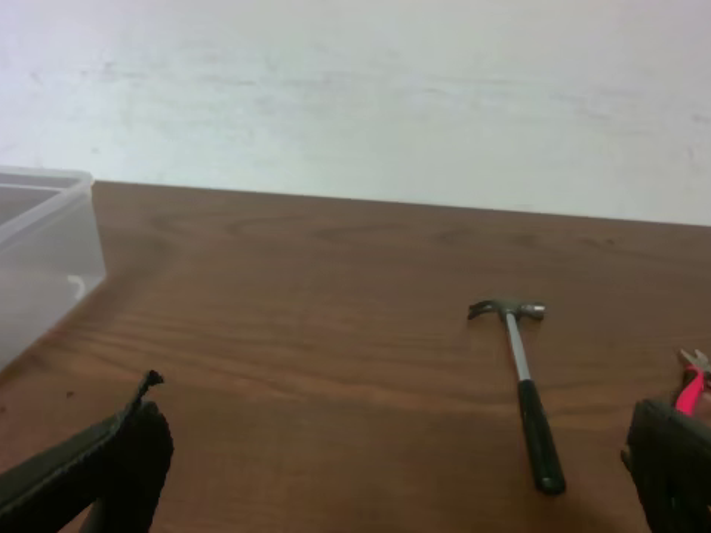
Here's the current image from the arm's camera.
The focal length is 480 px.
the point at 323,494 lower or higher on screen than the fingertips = lower
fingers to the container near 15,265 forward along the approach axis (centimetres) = 22.4
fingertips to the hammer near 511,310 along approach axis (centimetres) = 28.7
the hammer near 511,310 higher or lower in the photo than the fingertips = higher
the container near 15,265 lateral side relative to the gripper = left
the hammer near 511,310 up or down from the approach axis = down
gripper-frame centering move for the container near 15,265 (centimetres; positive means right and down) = [-26.3, 6.6]
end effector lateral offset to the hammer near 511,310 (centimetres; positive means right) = 9.9
